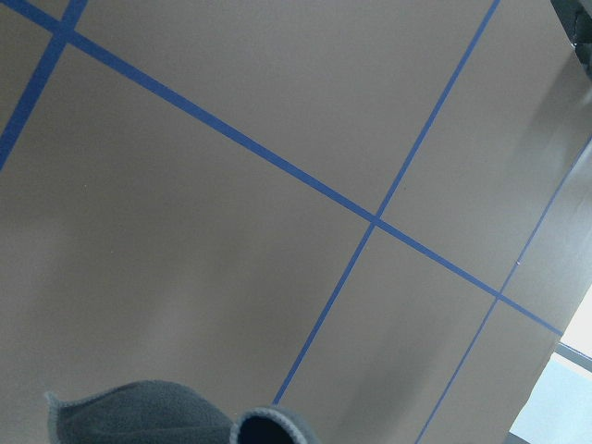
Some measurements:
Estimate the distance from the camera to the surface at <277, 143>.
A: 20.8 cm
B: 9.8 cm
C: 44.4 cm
C

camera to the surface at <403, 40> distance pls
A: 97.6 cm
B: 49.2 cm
B

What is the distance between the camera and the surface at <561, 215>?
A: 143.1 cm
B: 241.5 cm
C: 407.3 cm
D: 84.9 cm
D

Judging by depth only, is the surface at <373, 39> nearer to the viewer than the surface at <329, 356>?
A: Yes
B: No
A

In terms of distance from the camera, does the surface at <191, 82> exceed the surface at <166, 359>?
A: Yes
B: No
B

